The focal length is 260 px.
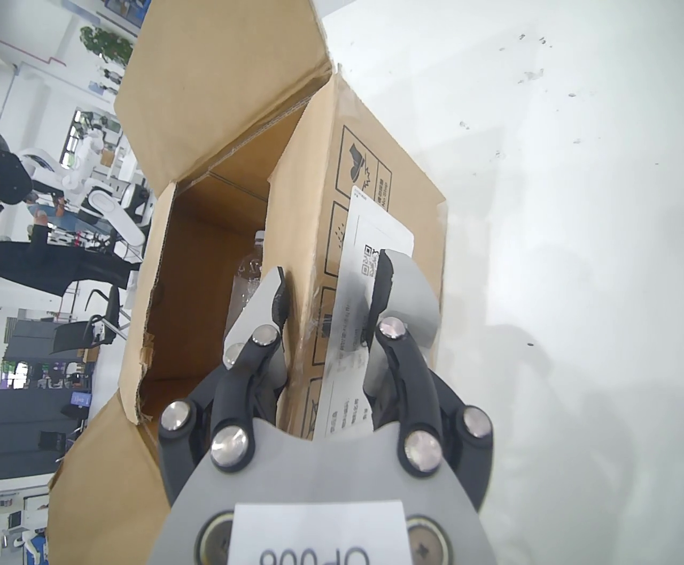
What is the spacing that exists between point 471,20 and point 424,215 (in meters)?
0.23

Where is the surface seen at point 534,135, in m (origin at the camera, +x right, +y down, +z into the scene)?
(0.158, -0.107, 0.185)

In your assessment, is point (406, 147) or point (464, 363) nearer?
point (464, 363)

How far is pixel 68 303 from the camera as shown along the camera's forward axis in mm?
4294

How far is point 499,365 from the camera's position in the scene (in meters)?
0.18

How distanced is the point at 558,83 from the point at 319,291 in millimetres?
248

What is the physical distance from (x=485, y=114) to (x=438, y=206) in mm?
97

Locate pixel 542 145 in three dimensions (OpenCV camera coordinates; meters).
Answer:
(0.161, -0.097, 0.181)

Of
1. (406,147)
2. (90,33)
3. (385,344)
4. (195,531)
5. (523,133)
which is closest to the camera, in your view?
(195,531)

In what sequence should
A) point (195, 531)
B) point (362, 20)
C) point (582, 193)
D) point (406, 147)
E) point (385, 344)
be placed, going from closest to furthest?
1. point (195, 531)
2. point (385, 344)
3. point (582, 193)
4. point (406, 147)
5. point (362, 20)

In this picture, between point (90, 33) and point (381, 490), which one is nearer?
point (381, 490)

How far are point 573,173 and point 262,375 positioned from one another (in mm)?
234

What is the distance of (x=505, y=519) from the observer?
156 mm

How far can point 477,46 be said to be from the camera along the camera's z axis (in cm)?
22.7

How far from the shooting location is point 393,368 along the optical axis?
7.4 centimetres

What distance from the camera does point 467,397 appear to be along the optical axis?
7.46 inches

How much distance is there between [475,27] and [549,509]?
403 millimetres

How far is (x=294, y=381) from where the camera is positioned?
4.38 inches

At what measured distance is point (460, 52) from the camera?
0.24 m

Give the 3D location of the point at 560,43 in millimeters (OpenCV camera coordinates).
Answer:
(187, -186, 178)

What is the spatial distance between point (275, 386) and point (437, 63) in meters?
0.34

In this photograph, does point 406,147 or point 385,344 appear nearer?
point 385,344

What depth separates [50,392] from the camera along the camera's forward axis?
3557mm
